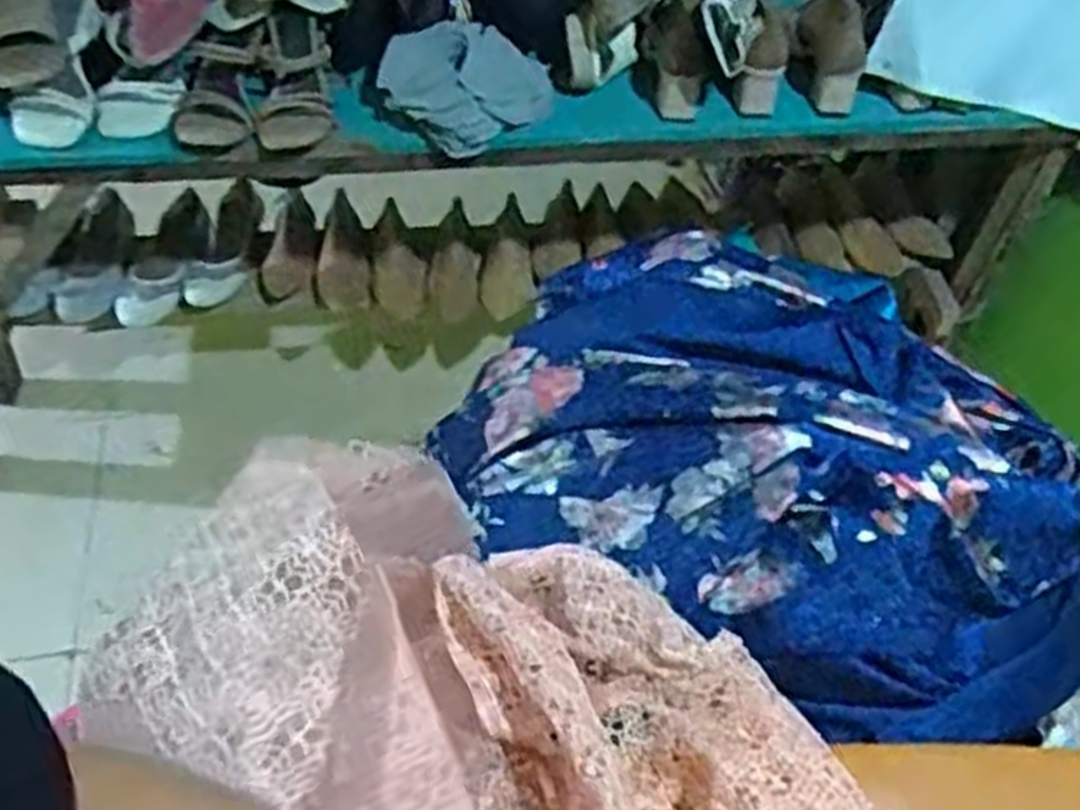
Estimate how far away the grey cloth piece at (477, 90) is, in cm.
119.2
